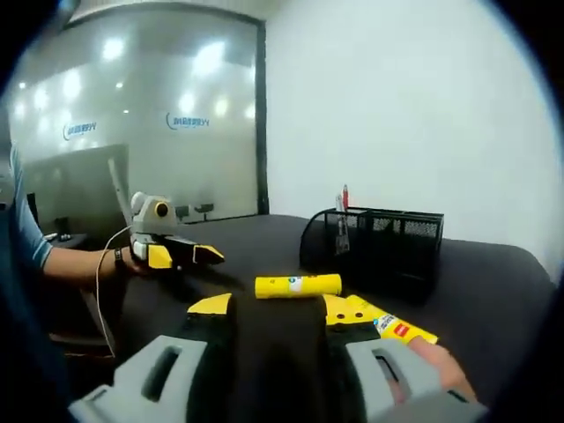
> In three-dimensional space, how far apart are the spot at pixel (270,163) and the spot at pixel (227,168)?
A: 12 cm
B: 24 cm
C: 17 cm
D: 35 cm
B
> Between the spot at pixel (405,324) and the spot at pixel (252,54), what's closest to the camera?
A: the spot at pixel (252,54)
B: the spot at pixel (405,324)
B
> Can you measure the spot at pixel (337,184) to the spot at pixel (405,324)?
A: 117 cm
B: 216 cm
C: 63 cm
D: 34 cm
C
